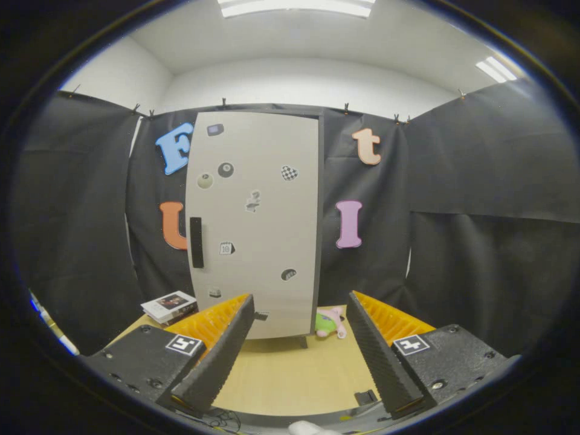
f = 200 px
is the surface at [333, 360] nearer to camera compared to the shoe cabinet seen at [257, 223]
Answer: nope
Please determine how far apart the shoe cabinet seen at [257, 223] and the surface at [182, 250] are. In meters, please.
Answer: 0.766 m
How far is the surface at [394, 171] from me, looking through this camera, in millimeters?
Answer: 1063 mm
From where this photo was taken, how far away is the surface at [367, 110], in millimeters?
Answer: 1060 mm
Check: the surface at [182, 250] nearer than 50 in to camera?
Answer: yep
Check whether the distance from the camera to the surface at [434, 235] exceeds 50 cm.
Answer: yep
